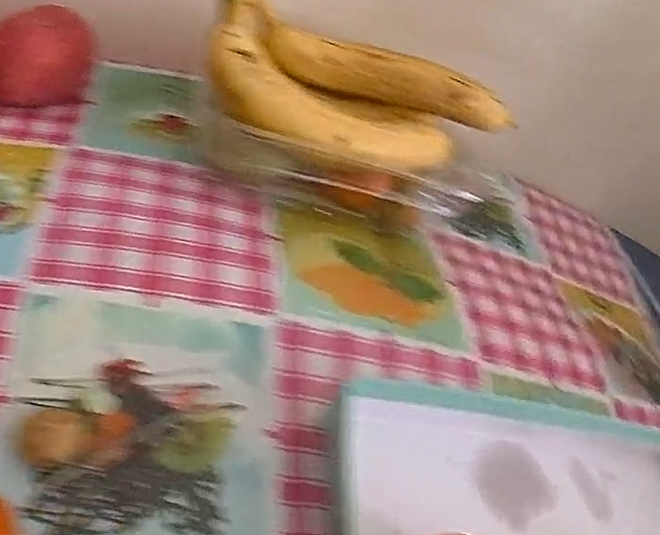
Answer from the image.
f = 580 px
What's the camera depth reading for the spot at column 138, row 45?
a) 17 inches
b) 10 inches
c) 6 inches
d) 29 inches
a
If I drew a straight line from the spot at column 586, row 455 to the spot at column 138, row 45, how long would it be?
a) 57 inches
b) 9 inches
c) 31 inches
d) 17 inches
d
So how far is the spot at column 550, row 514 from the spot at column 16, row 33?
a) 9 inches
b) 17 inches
b
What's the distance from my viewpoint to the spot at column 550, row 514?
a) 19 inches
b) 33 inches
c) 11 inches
c
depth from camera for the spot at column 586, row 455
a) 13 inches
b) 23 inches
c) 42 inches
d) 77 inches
a
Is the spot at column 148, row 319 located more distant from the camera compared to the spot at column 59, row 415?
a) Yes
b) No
a
